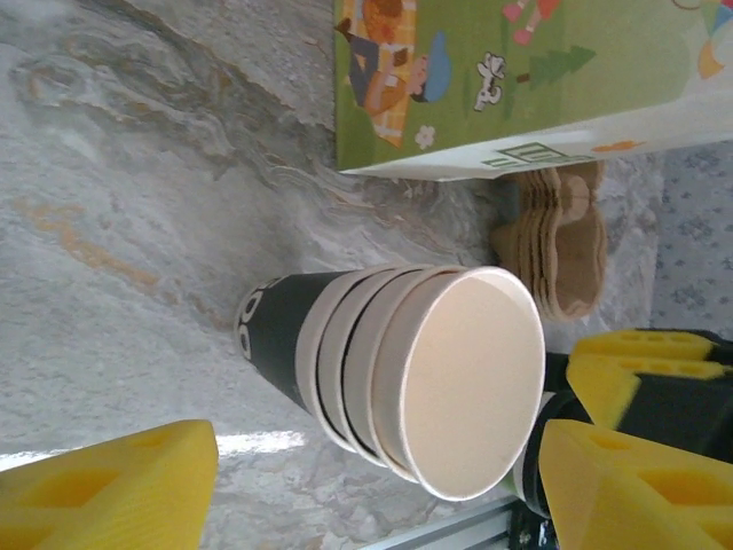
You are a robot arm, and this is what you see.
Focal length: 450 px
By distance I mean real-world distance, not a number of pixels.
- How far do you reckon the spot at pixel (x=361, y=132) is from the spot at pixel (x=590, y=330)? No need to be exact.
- 0.44 m
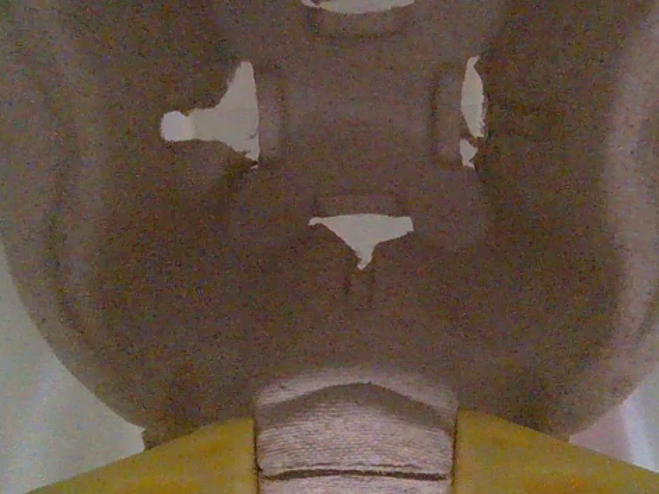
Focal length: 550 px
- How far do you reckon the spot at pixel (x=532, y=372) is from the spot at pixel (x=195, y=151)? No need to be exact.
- 0.07 m
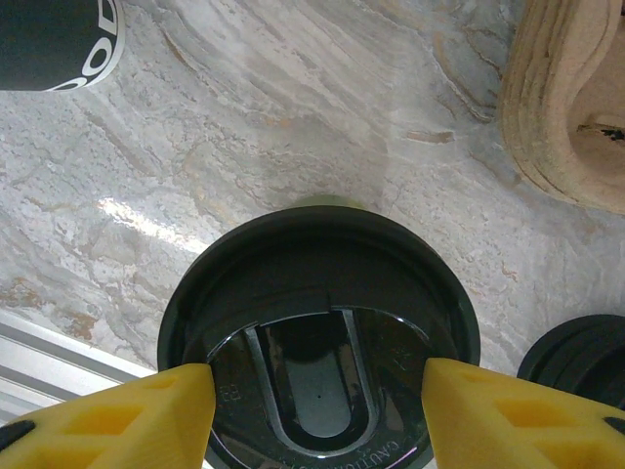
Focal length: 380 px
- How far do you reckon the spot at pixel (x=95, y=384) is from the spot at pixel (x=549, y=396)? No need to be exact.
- 0.26 m
